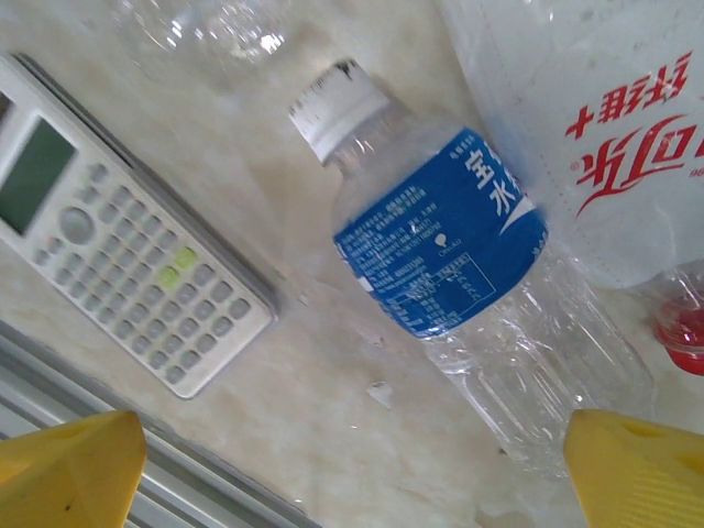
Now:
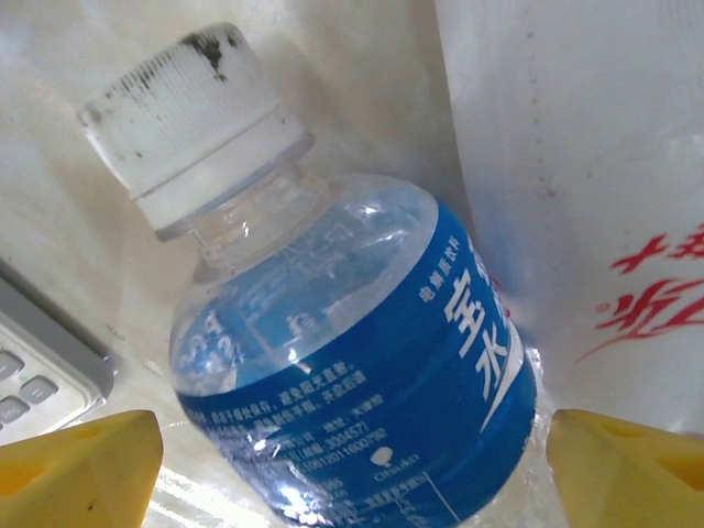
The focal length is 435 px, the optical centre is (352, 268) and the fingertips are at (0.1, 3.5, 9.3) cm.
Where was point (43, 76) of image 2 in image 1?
[248, 117]
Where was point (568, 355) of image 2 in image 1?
[569, 212]
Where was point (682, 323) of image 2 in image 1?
[640, 176]
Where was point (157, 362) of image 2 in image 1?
[306, 294]
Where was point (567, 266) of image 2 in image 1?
[543, 143]
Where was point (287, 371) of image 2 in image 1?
[388, 195]
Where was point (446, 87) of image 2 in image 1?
[461, 72]
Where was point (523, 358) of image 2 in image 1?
[531, 208]
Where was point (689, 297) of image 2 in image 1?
[630, 151]
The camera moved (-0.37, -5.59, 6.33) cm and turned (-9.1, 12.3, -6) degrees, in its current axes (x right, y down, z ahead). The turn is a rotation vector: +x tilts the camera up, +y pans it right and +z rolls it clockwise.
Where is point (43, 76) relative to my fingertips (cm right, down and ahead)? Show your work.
In image 1: (248, 117)
Lens distortion: small
Corrected for the turn = (248, 117) rotated by (9.1, -12.3, 6) degrees = (153, 1)
Shift in x = 153 − 43 = 110 px
Pixels from centre = 153 − 352 = -199 px
Depth = (focal length × move right − pixels from centre × move ahead) / shift = (435 × (-0.37) − (-199) × 6.33) / 110 = (-160.95 − (-1259.67)) / 110 = 1098.72 / 110 = 10.0 cm
Right of the camera = (x − centre x) × depth / focal length = (43 − 352) × 10.0 / 435 = -7.1 cm
Down from the camera = (y − centre y) × depth / focal length = (76 − 268) × 10.0 / 435 = -4.4 cm
From the fingertips = (right, down, depth) − fingertips = (-7.1, -4.4, 10.0) − (0.1, 3.5, 9.3) = (-7.2, -7.9, 0.7) cm
Between the fingers? no
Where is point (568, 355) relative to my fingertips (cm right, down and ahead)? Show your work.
In image 1: (569, 212)
Lens distortion: small
Corrected for the turn = (569, 212) rotated by (9.1, -12.3, 6) degrees = (474, 165)
Shift in y = 165 − 355 = -190 px
Pixels from centre = 165 − 268 = -103 px
Depth = (focal length × move down − pixels from centre × move ahead) / shift = (435 × (-5.59) − (-103) × 6.33) / (-190) = (-2431.65 − (-651.99)) / (-190) = -1779.66 / (-190) = 9.4 cm
Right of the camera = (x − centre x) × depth / focal length = (568 − 352) × 9.4 / 435 = 4.7 cm
Down from the camera = (y − centre y) × depth / focal length = (355 − 268) × 9.4 / 435 = 1.9 cm
From the fingertips = (right, down, depth) − fingertips = (4.7, 1.9, 9.4) − (0.1, 3.5, 9.3) = (4.6, -1.6, 0.1) cm
Between the fingers? maybe
